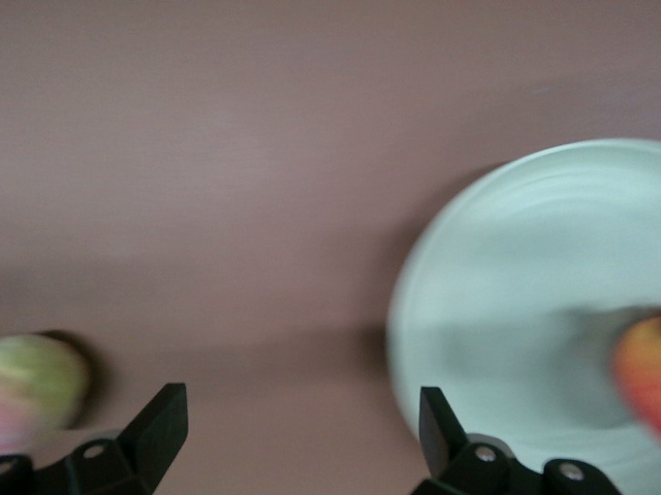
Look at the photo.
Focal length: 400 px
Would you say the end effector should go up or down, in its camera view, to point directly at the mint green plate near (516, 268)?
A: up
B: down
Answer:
A: up
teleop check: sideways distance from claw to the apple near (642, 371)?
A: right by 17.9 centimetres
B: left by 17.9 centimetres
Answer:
A: right by 17.9 centimetres
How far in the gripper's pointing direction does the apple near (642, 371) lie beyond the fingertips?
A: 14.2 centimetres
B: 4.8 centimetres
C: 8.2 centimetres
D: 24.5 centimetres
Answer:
B: 4.8 centimetres
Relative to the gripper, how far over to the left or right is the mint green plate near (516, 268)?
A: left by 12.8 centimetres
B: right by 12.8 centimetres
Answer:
B: right by 12.8 centimetres
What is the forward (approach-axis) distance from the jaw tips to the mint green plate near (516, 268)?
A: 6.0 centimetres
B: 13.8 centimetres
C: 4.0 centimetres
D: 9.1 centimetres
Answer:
D: 9.1 centimetres
